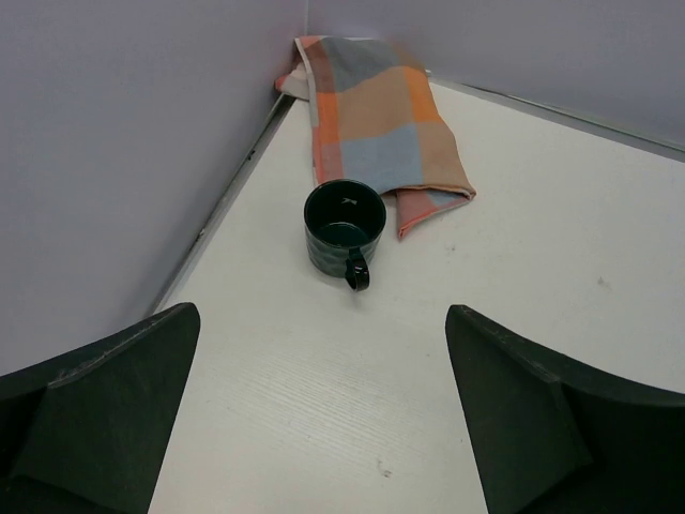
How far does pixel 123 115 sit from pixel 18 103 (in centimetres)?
10.1

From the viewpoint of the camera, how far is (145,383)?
4.25 inches

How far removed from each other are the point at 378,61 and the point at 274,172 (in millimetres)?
243

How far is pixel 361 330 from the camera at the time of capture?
475mm

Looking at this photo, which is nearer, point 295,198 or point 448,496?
point 448,496

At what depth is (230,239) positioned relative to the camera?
522mm

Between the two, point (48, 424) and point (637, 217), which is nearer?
point (48, 424)

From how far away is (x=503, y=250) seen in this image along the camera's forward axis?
52.8cm

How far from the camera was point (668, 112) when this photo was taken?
0.61 metres

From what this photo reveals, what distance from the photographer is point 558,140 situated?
24.32 inches

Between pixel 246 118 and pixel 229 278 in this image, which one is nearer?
pixel 229 278

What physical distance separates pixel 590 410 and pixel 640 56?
0.69 meters

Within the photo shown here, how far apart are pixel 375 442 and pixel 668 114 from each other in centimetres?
63.8

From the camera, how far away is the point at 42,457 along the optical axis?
71mm

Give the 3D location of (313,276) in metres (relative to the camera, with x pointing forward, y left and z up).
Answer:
(0.503, 0.030, -0.016)

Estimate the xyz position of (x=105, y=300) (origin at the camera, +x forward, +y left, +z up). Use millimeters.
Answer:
(444, 249, -39)

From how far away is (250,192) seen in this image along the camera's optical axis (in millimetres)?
555
